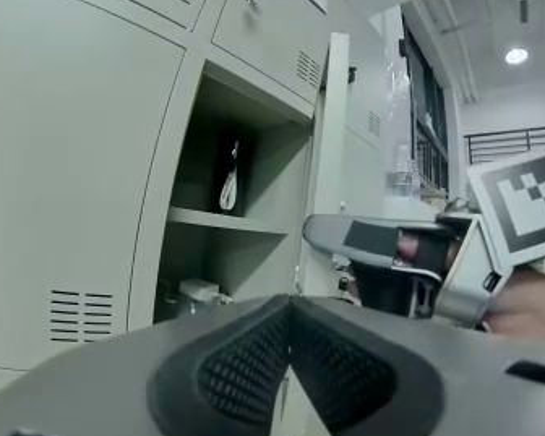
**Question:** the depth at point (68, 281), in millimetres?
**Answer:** About 221 mm from the camera.

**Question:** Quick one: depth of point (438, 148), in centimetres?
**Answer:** Roughly 378.1 cm.

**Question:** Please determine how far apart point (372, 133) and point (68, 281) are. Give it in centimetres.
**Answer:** I get 69.0 cm.

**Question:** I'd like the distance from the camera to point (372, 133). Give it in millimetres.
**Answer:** 609 mm, roughly.

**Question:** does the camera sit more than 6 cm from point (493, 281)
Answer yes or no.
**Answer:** yes

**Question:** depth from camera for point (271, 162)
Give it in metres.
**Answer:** It's about 0.562 m away.

